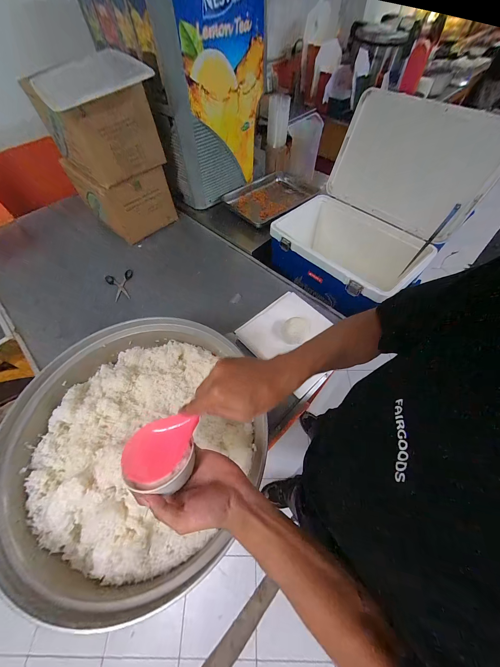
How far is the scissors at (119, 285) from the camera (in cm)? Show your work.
Opposite edges: (129, 269), (129, 299)
Actual size parallel to the image plane ≈ 11.2 cm
Size in the image = 299 - 269 = 30 px
Focal length ≈ 240 px
Depth = focal length * actual size / size in the image = 240 * 11.2 / 30 = 89.6 cm
